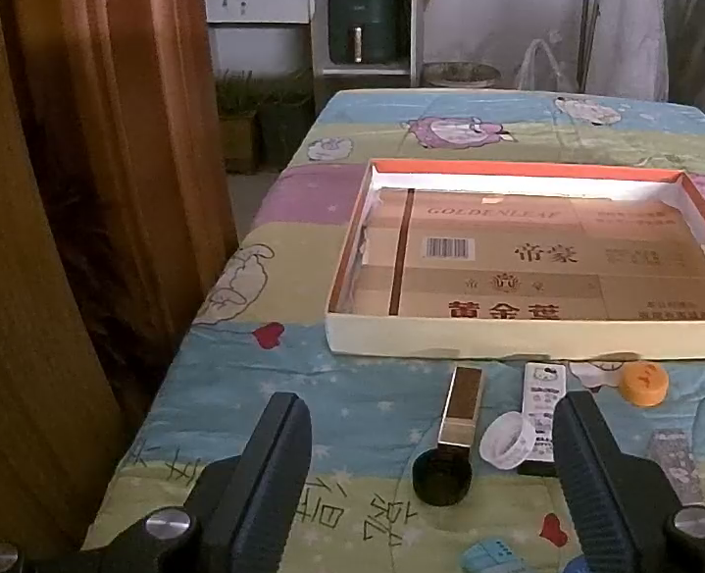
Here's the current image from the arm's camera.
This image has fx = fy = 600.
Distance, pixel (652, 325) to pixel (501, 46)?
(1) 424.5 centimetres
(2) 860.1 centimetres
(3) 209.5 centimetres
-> 3
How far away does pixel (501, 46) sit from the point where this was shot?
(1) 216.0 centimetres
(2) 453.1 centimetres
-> 1
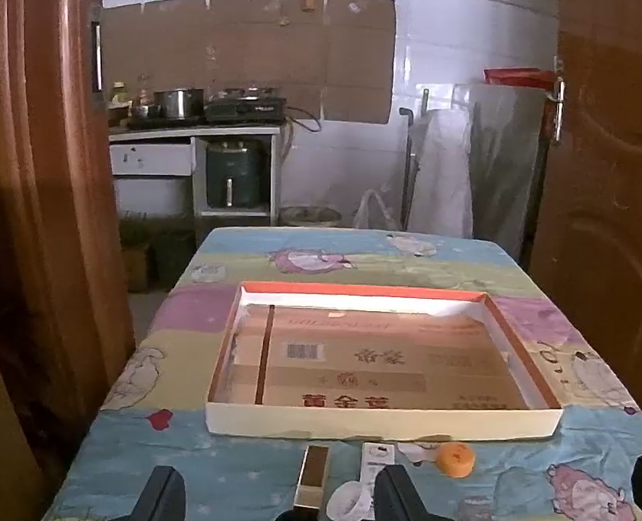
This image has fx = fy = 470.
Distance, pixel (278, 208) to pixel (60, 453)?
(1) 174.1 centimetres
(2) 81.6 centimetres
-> 1
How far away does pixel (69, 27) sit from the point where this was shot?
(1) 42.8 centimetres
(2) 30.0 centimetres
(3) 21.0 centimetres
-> 2
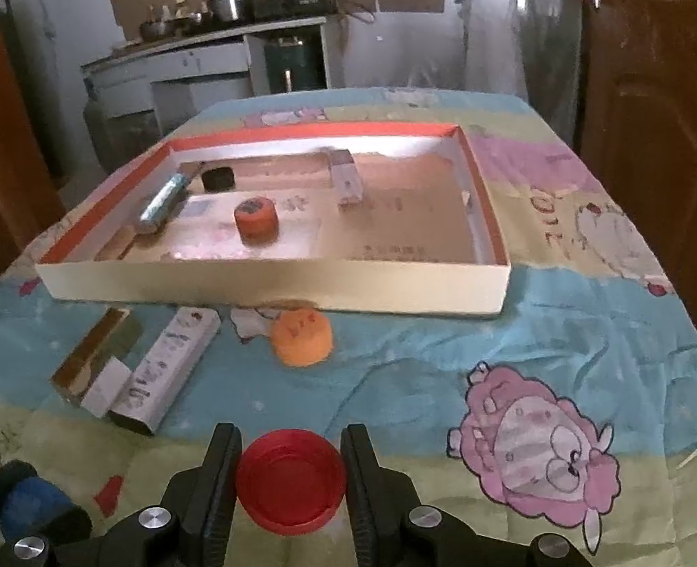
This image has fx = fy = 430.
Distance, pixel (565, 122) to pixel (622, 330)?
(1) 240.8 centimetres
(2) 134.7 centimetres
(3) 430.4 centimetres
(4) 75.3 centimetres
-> 2
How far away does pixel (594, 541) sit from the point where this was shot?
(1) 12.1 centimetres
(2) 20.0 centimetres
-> 1
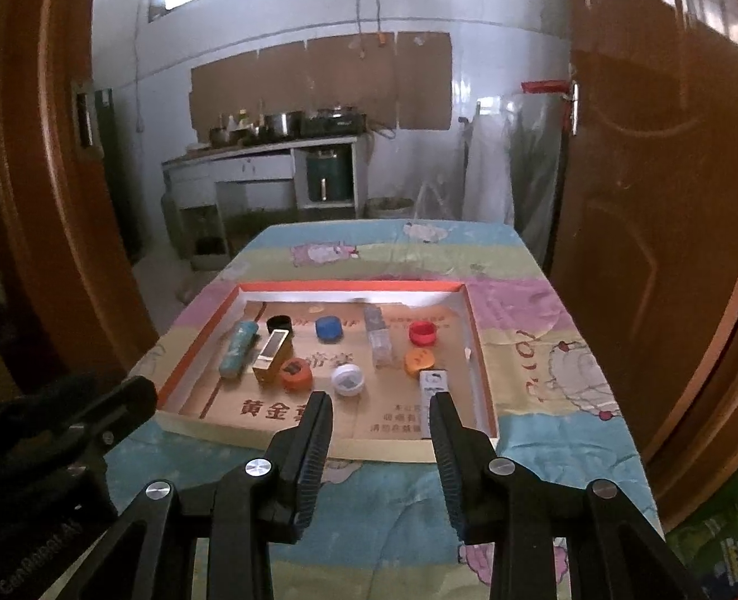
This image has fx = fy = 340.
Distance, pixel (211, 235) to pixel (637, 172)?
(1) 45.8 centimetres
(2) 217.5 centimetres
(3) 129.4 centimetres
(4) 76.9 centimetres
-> 2
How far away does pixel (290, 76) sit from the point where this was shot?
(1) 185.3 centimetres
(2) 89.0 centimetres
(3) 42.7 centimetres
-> 1
